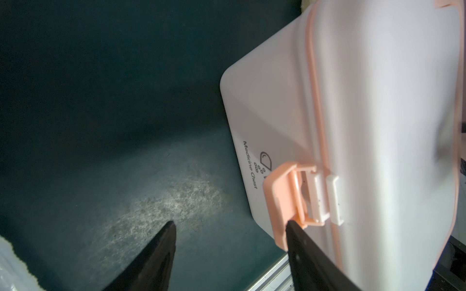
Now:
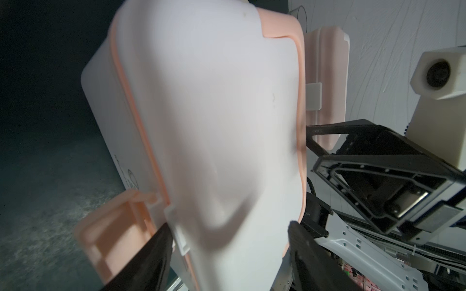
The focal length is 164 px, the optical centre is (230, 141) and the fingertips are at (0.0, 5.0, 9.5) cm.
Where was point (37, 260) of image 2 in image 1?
[143, 238]
